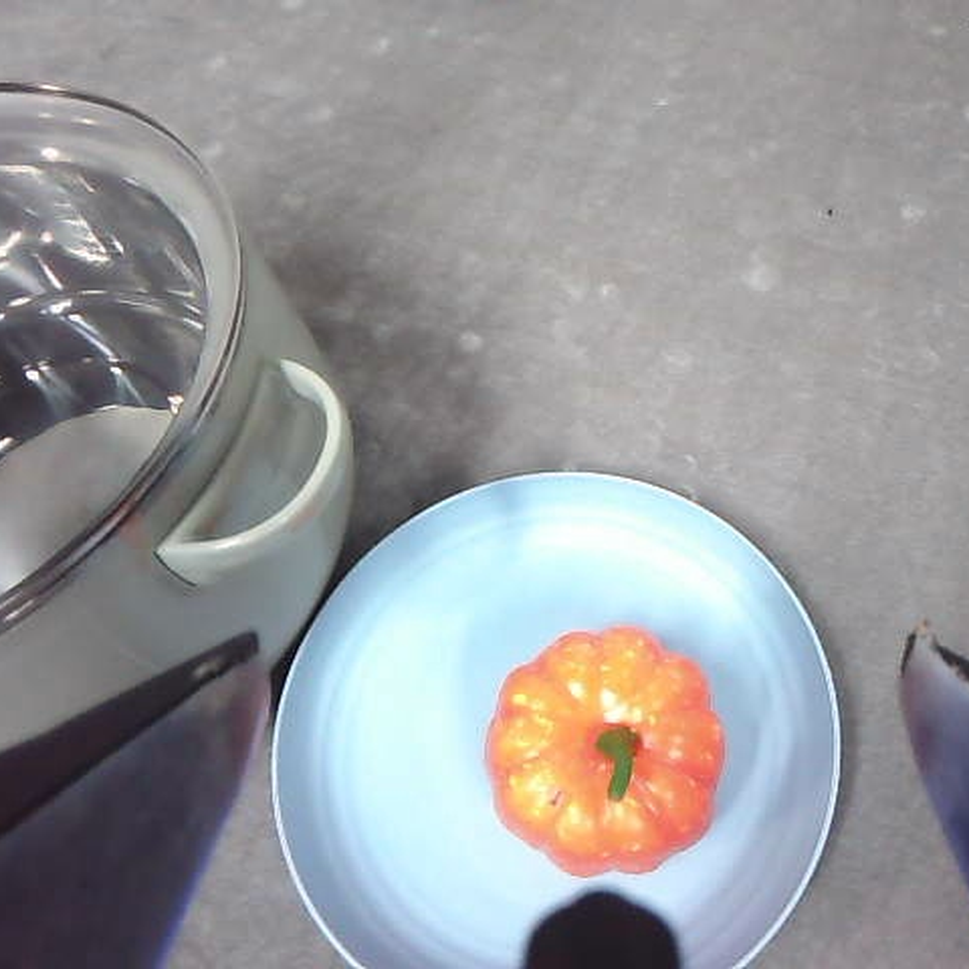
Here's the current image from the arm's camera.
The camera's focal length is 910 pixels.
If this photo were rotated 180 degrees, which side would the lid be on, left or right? Right.
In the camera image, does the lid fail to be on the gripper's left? No.
